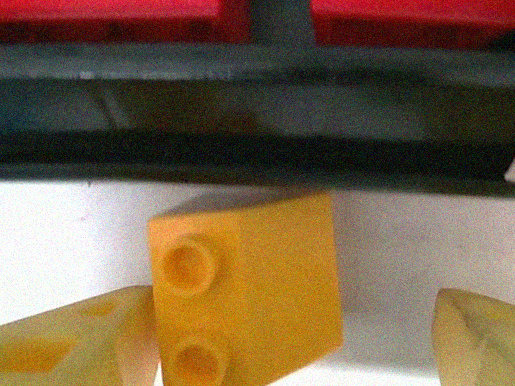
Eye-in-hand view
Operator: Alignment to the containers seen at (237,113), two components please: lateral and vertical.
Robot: Left by 9 millimetres, up by 46 millimetres
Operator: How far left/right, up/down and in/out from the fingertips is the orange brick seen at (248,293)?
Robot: Left by 9 millimetres, up by 14 millimetres, back by 10 millimetres
